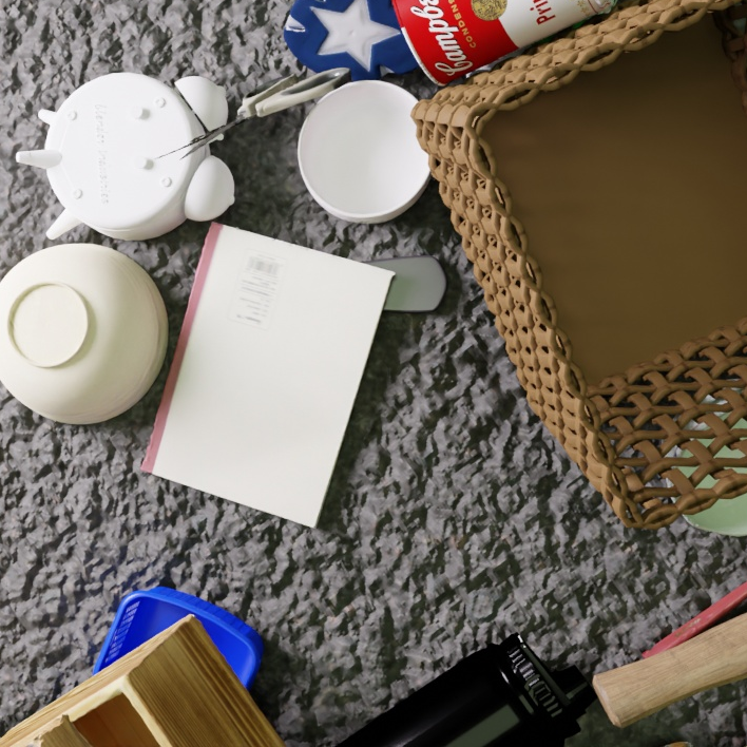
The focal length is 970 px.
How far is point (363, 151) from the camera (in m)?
0.72
